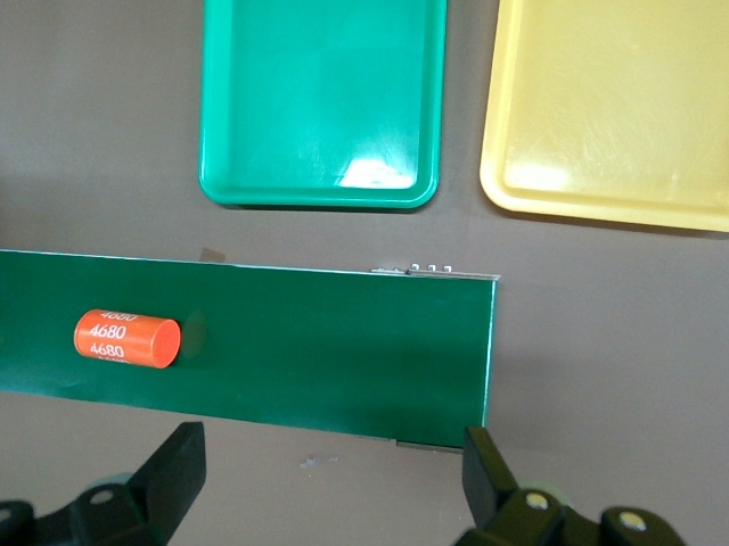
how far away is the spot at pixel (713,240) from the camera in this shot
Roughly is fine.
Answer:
411 mm
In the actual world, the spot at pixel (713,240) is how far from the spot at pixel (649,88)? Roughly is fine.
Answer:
157 mm
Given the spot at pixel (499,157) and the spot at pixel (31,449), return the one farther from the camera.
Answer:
The spot at pixel (31,449)
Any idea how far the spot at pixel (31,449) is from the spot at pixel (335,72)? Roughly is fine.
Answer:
587 mm
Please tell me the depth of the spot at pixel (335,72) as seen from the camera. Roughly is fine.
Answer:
465 mm
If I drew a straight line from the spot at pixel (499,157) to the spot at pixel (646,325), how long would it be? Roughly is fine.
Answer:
217 mm
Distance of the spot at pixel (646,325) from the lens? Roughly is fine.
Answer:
424 mm
